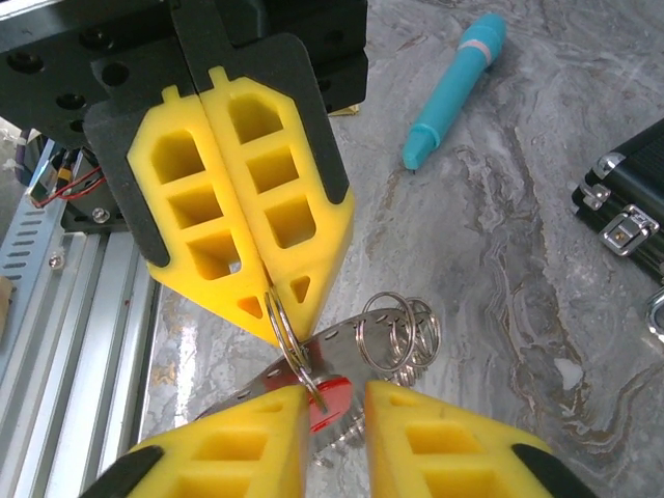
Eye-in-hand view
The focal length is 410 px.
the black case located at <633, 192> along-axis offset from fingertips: 0.211 meters.
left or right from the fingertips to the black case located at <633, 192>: Right.
